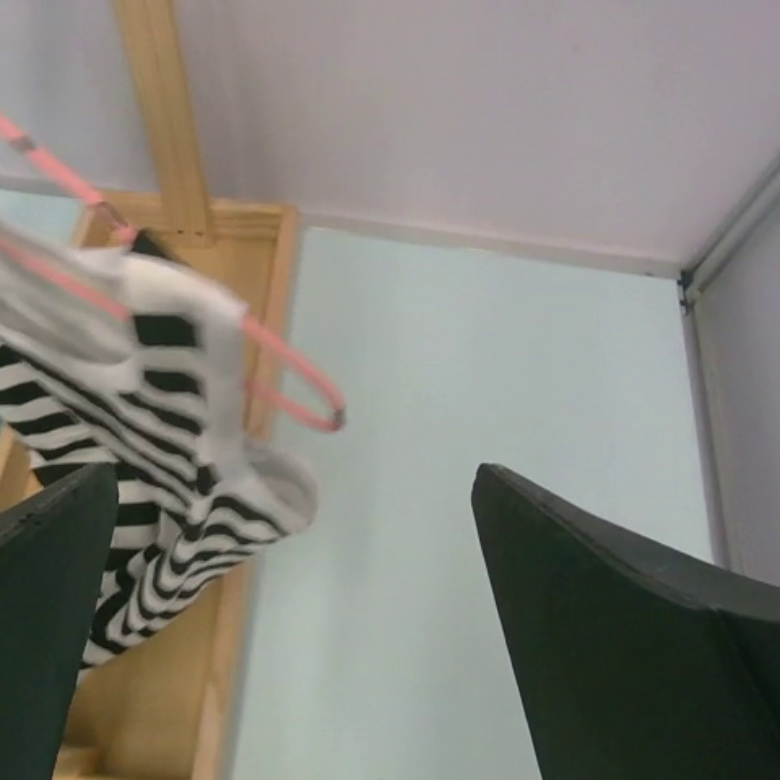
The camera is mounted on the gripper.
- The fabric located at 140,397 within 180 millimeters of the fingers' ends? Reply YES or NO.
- YES
